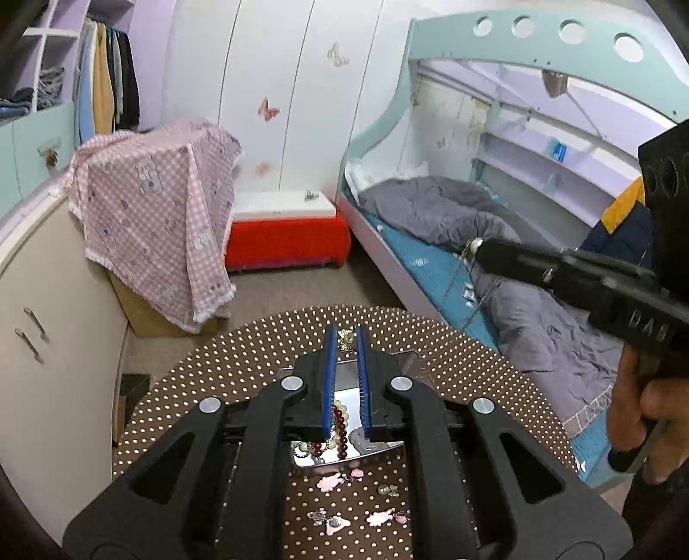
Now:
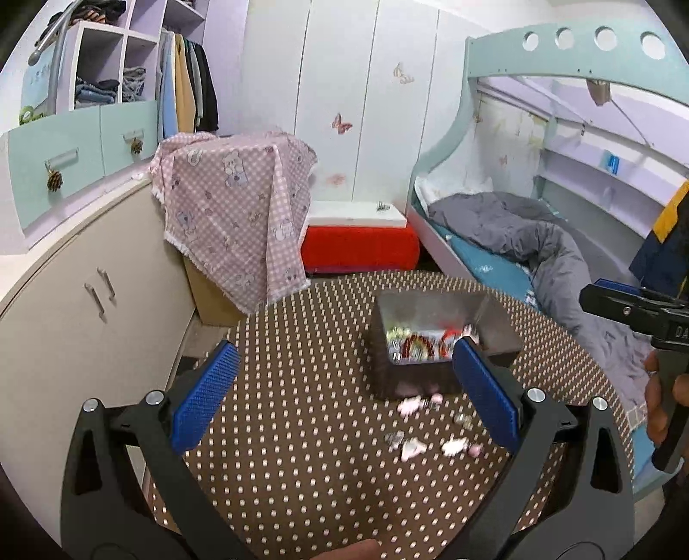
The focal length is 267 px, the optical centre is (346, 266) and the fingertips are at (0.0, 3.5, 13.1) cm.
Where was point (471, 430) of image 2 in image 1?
[397, 498]
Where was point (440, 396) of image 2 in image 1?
[362, 470]
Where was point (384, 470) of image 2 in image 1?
[312, 544]
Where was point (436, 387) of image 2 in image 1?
[356, 462]
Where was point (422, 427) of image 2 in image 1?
[344, 501]
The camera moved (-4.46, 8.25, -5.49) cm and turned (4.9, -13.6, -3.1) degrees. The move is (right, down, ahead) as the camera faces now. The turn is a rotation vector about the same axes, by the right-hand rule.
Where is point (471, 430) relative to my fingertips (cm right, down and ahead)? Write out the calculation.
Match in image 1: (397, 498)
Lens distortion: too large to triangulate
Depth ≈ 20.0 cm
Right of the camera ≈ 12.1 cm
Down from the camera ≈ 15.8 cm
Offset = (right, down, depth) - fingertips = (12.1, 15.8, 20.0) - (0.0, 3.5, 13.1) = (12.1, 12.3, 6.9) cm
Is that point where the fingertips would close? no
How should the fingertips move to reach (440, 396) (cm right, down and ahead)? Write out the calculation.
Match in image 1: (362, 470)
Lens distortion: too large to triangulate
Depth ≈ 22.9 cm
Right of the camera ≈ 9.3 cm
Down from the camera ≈ 12.8 cm
Offset = (right, down, depth) - fingertips = (9.3, 12.8, 22.9) - (0.0, 3.5, 13.1) = (9.3, 9.3, 9.8) cm
Is that point where the fingertips would close? no
